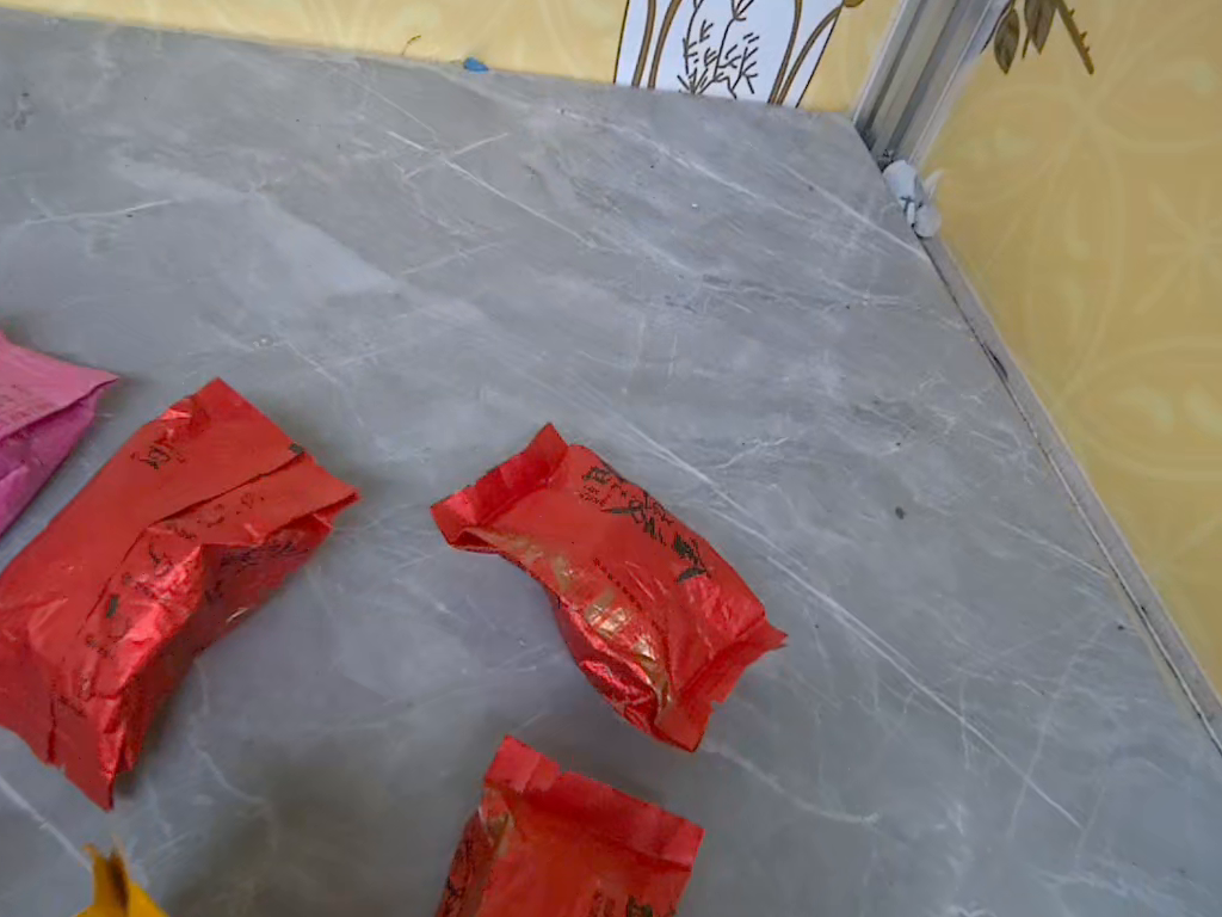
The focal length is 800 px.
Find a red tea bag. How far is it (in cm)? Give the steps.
Location: (665, 625)
Opposite edges: (501, 464), (728, 693)
Size in pixels = √((728 − 501)² + (693 − 464)²) = 322 px
Physical size ≈ 9.4 cm
Distance from the camera = focal length × physical size ÷ size in pixels = 800 × 9.4 ÷ 322 = 23.4 cm
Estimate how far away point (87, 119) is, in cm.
34.3
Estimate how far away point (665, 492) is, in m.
0.29
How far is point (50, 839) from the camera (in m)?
0.19
